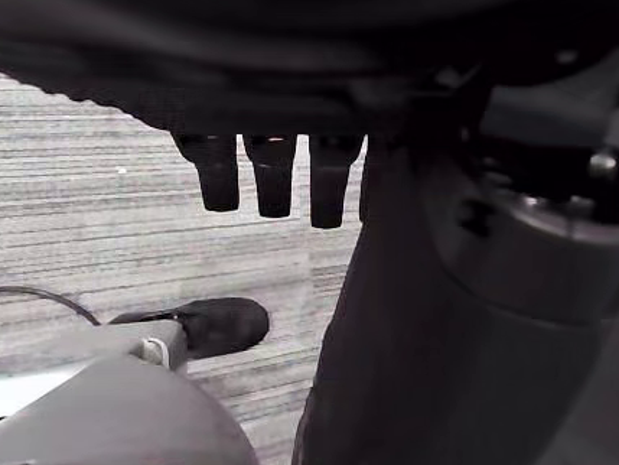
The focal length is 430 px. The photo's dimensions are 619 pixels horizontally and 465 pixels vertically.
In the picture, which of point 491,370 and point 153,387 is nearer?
point 491,370

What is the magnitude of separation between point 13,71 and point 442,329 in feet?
0.25

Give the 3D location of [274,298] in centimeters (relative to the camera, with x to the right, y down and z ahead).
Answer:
(-4.4, 8.7, 58.3)

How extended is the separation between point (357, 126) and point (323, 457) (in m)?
0.07

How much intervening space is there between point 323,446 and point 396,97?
0.07m

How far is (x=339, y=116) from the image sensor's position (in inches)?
2.69

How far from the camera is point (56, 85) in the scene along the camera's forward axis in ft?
0.23

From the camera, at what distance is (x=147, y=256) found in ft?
1.81

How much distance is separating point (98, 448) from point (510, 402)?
9.5 cm

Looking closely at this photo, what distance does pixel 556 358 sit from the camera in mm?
60

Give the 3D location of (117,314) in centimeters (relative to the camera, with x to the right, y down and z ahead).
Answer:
(-22.8, 9.7, 53.3)

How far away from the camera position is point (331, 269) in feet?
2.00

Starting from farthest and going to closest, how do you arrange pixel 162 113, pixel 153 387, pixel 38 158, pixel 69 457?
pixel 38 158 → pixel 153 387 → pixel 69 457 → pixel 162 113

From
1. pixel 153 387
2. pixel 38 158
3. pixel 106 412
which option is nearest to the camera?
pixel 106 412

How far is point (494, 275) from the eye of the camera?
0.06 meters

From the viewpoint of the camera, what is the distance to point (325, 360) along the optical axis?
0.09m

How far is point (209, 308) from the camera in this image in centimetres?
54.6

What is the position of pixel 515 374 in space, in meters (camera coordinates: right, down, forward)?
(0.030, 0.020, 0.062)

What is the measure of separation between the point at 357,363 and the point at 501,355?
1.10 inches

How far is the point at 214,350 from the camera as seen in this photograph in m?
0.54

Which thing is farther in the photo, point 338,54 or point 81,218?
point 81,218

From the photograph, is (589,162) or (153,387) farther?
(153,387)
